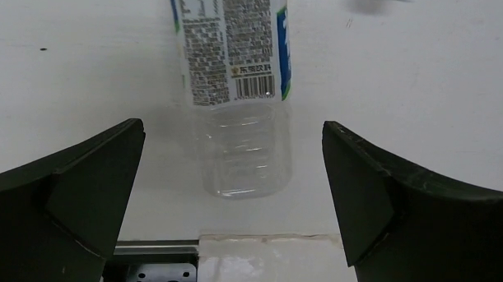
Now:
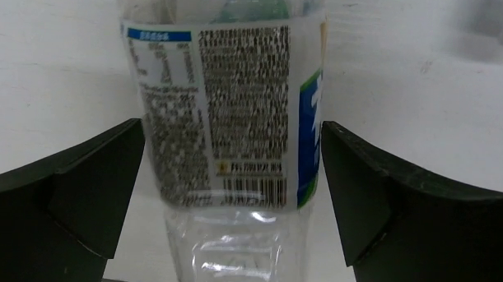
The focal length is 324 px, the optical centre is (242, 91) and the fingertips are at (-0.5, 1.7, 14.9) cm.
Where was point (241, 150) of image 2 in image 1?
[246, 57]
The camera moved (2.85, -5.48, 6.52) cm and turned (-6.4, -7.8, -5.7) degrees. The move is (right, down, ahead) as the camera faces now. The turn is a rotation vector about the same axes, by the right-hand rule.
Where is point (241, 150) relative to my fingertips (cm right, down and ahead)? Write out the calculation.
Match in image 1: (246, 57)
Lens distortion: small
Corrected for the turn = (246, 57) rotated by (6.4, 7.8, 5.7) degrees = (296, 22)
Disparity in y = 22 - 150 = -128 px
Pixels from centre = 22 - 91 = -69 px
Depth = (focal length * move down - pixels from centre * move ahead) / disparity = (324 * (-5.48) - (-69) * 6.52) / (-128) = (-1775.52 - (-449.88)) / (-128) = -1325.64 / (-128) = 10.4 cm
Right of the camera = (x - centre x) * depth / focal length = (241 - 242) * 10.4 / 324 = 0.0 cm
Down from the camera = (y - centre y) * depth / focal length = (150 - 91) * 10.4 / 324 = 1.9 cm
Offset = (right, down, depth) - fingertips = (0.0, 1.9, 10.4) - (-0.5, 1.7, 14.9) = (0.5, 0.2, -4.5) cm
Between the fingers? no
